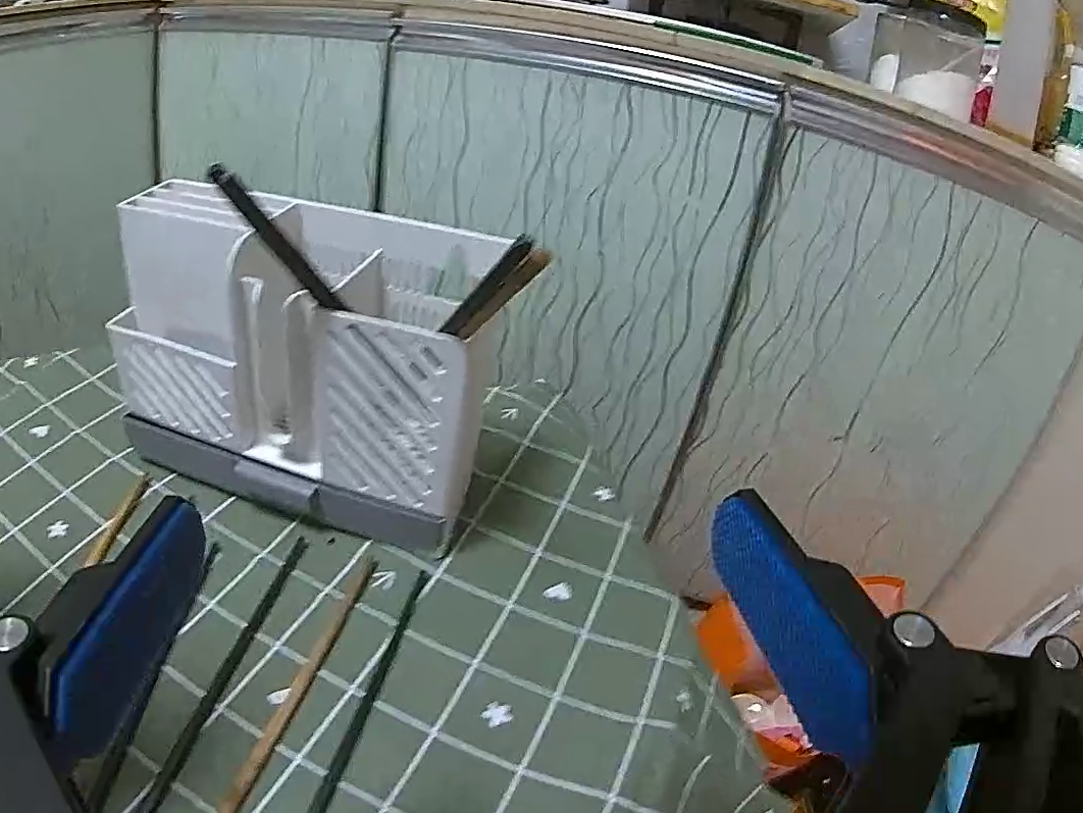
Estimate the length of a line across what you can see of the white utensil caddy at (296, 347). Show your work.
Actual size ≈ 18.8 cm
Edges: (267, 502), (324, 204)
Size in the image = √((324 − 267)² + (502 − 204)²) = 303 px
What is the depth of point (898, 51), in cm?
52.6
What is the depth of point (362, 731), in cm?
26.8
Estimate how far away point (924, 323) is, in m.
0.521
